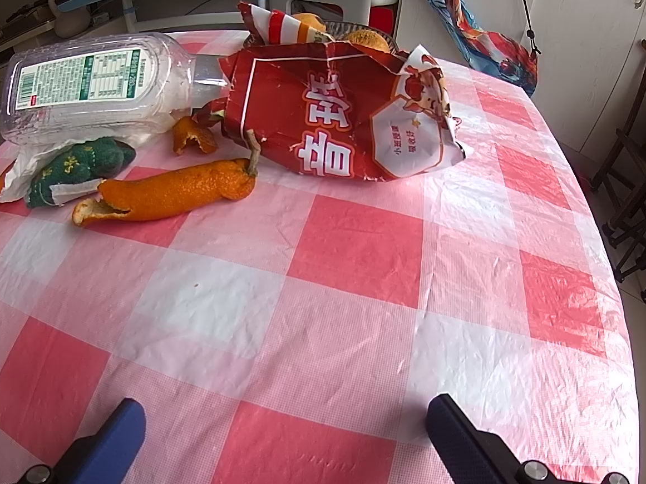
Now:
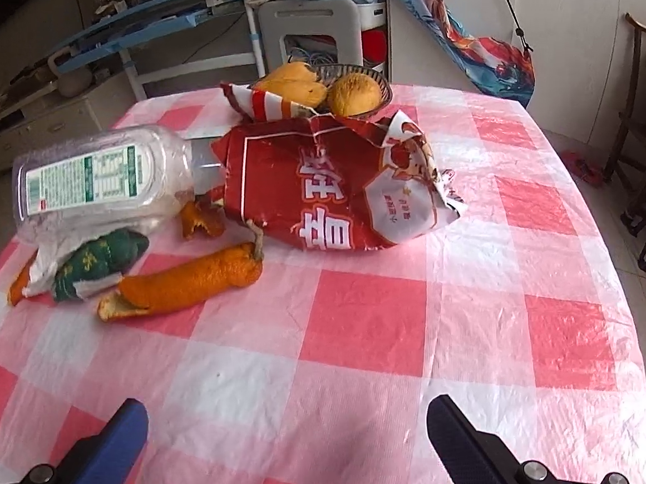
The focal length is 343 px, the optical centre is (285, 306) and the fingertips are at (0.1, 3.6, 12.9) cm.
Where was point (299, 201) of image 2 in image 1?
[302, 123]
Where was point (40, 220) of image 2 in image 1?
[27, 118]
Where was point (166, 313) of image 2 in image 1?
[146, 220]
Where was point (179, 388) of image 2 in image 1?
[151, 298]
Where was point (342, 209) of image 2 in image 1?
[345, 137]
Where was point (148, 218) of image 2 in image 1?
[139, 129]
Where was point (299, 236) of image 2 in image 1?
[298, 157]
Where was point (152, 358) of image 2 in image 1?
[124, 266]
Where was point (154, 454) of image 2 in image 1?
[115, 368]
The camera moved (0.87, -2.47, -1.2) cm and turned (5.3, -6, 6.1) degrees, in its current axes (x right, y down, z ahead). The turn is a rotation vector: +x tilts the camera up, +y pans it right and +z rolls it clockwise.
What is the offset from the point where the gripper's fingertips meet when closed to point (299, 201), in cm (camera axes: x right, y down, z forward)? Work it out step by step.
Same point in image 1: (302, 123)
Lens distortion: too large to triangulate
Depth ≈ 17.8 cm
Right of the camera ≈ 0.8 cm
Down from the camera ≈ -5.6 cm
Offset = (right, down, depth) − fingertips = (0.8, -5.6, 17.8) − (0.1, 3.6, 12.9) = (0.7, -9.2, 4.9) cm
Between the fingers? no
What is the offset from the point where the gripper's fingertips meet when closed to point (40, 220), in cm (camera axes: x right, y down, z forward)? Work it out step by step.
Same point in image 1: (27, 118)
Lens distortion: too large to triangulate
Depth ≈ 15.7 cm
Right of the camera ≈ -14.2 cm
Down from the camera ≈ -5.0 cm
Offset = (right, down, depth) − fingertips = (-14.2, -5.0, 15.7) − (0.1, 3.6, 12.9) = (-14.3, -8.6, 2.8) cm
Between the fingers? no
